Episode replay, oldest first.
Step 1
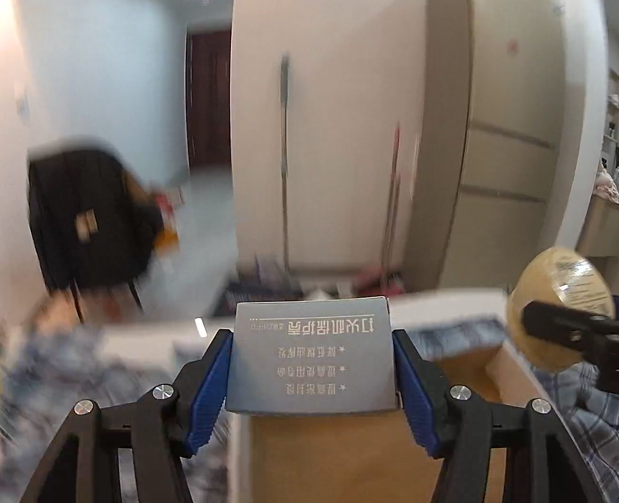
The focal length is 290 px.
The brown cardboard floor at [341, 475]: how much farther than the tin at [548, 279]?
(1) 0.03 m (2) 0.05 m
2
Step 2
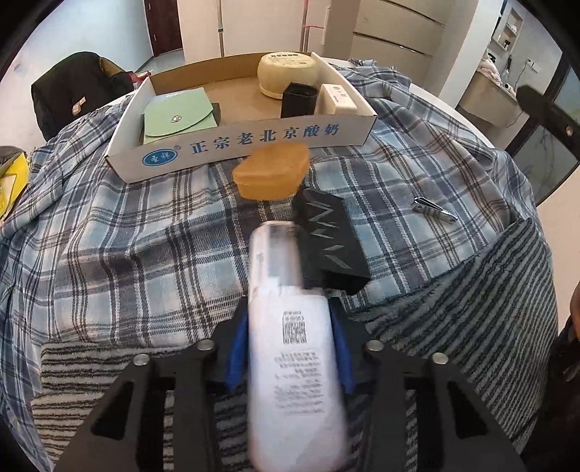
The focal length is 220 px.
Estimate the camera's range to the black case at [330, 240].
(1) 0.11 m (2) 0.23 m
1
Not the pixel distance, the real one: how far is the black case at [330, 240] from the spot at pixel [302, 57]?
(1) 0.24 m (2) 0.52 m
1
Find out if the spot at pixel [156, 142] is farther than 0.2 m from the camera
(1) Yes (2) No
2
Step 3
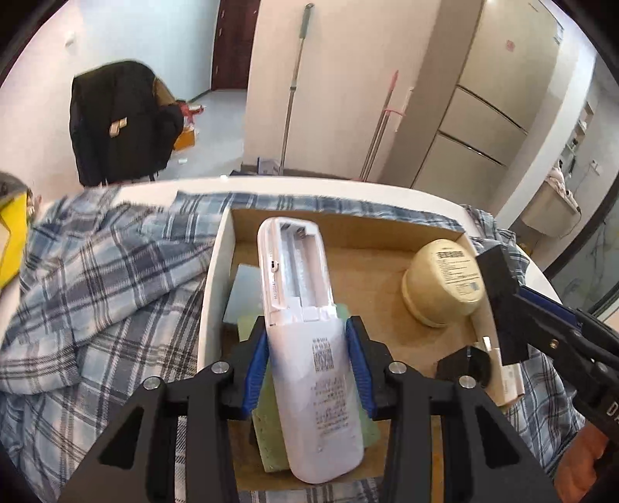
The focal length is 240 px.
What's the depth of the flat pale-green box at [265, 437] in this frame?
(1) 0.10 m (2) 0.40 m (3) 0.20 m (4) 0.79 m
1
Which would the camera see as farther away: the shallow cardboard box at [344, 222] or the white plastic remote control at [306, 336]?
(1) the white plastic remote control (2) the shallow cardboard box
2
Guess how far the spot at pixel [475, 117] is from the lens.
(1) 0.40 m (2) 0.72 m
2
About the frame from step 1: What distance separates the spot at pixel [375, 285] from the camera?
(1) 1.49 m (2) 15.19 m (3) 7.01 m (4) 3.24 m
1
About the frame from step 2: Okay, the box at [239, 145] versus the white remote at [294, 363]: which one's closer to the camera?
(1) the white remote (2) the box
1
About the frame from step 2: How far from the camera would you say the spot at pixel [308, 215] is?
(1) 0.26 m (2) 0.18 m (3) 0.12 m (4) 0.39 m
3
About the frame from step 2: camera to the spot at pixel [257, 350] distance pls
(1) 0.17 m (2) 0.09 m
2
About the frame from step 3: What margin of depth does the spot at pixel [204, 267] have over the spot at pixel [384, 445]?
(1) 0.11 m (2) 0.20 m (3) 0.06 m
3
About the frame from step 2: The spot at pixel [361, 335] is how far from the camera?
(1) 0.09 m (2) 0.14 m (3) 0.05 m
1
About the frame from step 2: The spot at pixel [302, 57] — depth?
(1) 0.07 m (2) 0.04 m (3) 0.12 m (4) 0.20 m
4
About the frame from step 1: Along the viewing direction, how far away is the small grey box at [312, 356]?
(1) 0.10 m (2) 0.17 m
1
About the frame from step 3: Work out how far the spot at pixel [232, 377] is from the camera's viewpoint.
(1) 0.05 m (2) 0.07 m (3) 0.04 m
2
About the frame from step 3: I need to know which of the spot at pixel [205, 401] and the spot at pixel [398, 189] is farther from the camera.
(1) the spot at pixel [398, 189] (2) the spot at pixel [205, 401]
1
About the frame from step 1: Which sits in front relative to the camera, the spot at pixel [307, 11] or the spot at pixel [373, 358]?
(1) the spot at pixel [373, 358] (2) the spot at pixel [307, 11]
1
